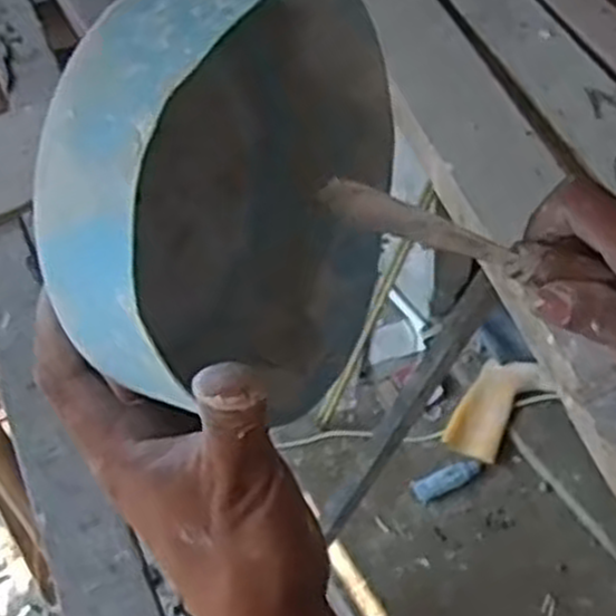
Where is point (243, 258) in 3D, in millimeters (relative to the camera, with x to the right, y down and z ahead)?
(-28, -22, 403)

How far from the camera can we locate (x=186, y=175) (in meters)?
0.35

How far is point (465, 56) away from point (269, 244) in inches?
30.23

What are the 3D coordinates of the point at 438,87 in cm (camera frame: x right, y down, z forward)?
(15.4, -26.0, 104.6)

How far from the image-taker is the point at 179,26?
27.7 centimetres

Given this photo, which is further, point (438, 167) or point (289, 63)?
point (438, 167)

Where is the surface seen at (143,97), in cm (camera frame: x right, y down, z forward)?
(-4.7, -6.1, 26.6)

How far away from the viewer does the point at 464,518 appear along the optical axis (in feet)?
9.13

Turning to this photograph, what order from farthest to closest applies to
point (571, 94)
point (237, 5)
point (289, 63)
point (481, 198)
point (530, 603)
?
point (530, 603), point (571, 94), point (481, 198), point (289, 63), point (237, 5)

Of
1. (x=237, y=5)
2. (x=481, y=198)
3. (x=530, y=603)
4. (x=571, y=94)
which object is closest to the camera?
(x=237, y=5)

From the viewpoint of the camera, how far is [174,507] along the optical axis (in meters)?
0.31

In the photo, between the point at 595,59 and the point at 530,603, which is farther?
the point at 530,603

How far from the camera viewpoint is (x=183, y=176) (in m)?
0.35

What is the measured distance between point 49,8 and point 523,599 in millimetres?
2094

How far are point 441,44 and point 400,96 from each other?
125 mm

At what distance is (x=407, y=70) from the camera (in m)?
1.06

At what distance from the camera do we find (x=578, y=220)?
0.35 metres

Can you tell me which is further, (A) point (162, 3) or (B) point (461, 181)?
(B) point (461, 181)

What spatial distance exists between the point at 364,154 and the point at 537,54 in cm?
77.6

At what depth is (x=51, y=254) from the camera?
0.29 meters

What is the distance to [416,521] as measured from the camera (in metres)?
2.77

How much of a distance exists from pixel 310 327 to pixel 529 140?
662 mm

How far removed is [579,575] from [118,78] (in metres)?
2.63
